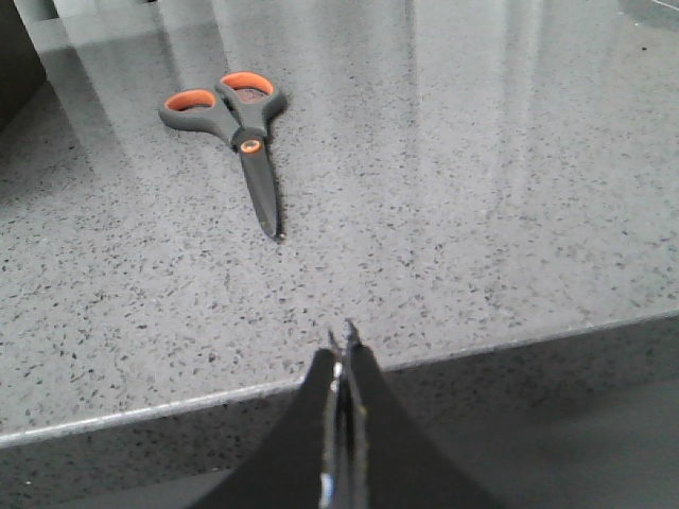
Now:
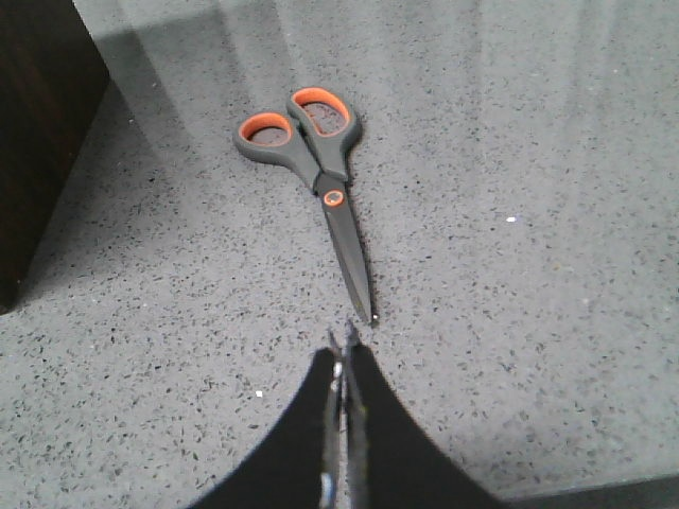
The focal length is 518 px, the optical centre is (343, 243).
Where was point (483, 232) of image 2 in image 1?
[392, 169]
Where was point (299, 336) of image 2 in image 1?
[202, 254]
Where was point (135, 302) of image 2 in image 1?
[34, 238]
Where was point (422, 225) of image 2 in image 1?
[336, 167]
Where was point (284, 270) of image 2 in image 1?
[195, 206]
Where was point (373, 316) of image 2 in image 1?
[280, 234]
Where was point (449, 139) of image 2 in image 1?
[367, 108]
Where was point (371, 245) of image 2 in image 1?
[285, 184]
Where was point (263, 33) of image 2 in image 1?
[202, 45]
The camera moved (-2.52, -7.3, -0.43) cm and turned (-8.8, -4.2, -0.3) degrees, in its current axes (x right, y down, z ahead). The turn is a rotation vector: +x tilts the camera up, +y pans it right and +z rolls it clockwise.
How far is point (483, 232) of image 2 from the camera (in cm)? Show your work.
Match in image 1: (392, 169)
Lens distortion: small
Without the rotation = (392, 169) rotated by (8.8, 4.2, 0.3) degrees = (434, 84)
Parallax in y = 84 - 232 = -148 px
Pixels from centre = 84 - 243 = -159 px
Depth = (focal length * move down - pixels from centre * move ahead) / parallax = (518 * (-7.3) - (-159) * (-0.43)) / (-148) = (-3781.4 - 68.37) / (-148) = -3849.77 / (-148) = 26.0 cm
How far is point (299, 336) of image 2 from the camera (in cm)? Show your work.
Match in image 1: (202, 254)
Lens distortion: small
Without the rotation = (202, 254) rotated by (8.8, 4.2, 0.3) degrees = (241, 174)
Parallax in y = 174 - 336 = -162 px
Pixels from centre = 174 - 243 = -69 px
Depth = (focal length * move down - pixels from centre * move ahead) / parallax = (518 * (-7.3) - (-69) * (-0.43)) / (-162) = (-3781.4 - 29.67) / (-162) = -3811.07 / (-162) = 23.5 cm
